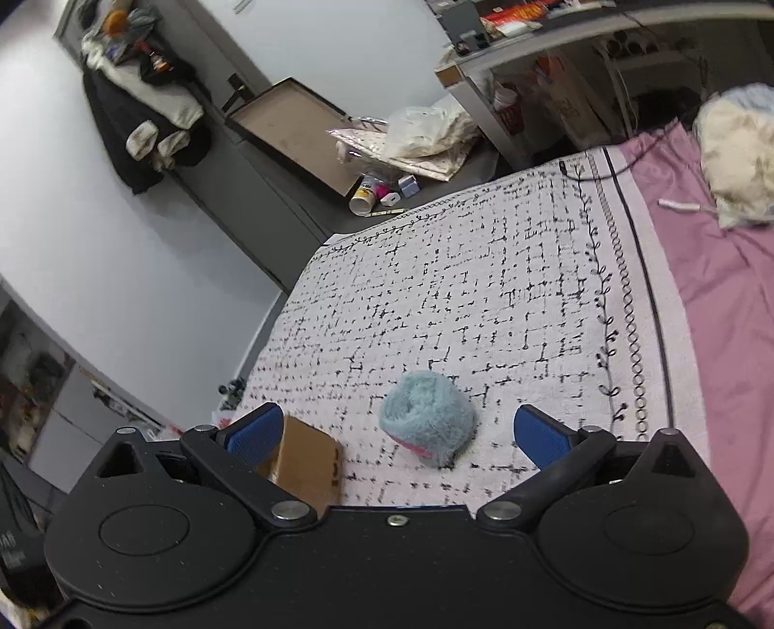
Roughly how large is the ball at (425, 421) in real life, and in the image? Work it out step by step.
True size ≈ 7.5 cm
Edge pixels: (405, 447), (455, 384)
Size in the image = √((455 − 405)² + (447 − 384)²) = 80 px
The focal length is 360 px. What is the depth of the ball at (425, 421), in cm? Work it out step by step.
Distance = focal length × true size / size in the image = 360 × 7.5 / 80 = 33.8 cm
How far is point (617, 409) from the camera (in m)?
0.270
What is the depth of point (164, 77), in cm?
87.7
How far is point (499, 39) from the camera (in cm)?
44.8
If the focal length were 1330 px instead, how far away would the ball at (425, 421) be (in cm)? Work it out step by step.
Distance = focal length × true size / size in the image = 1330 × 7.5 / 80 = 124.7 cm
